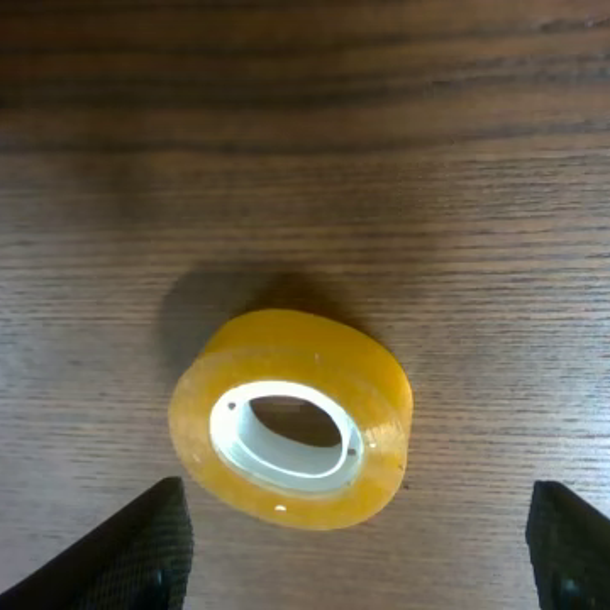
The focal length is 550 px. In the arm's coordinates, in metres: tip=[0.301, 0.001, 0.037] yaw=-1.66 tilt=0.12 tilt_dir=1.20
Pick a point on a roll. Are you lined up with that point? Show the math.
Roll: at (292, 421)
Where the gripper would land: (378, 408)
Offset right in the picture ≈ -0.025 m
Offset up in the picture ≈ -0.019 m
Picture right, in the arm's axes = (cos(yaw), sin(yaw)) = (cos(-1.66), sin(-1.66)) = (-0.089, -0.996)
Picture up, in the arm's axes = (-sin(yaw), cos(yaw)) = (0.996, -0.089)
Move = offset right * picture right + offset up * picture up = -0.025 * (-0.089, -0.996) + (-0.019) * (0.996, -0.089) = (-0.017, 0.027) m
Goal = tip + move = (0.301, 0.001) + (-0.017, 0.027) = (0.284, 0.028) m
Length of the move = sqrt((-0.017)^2 + 0.027^2) = 0.032 m
Lined up (within 0.02 m)? 0.032 >= 0.02, so no
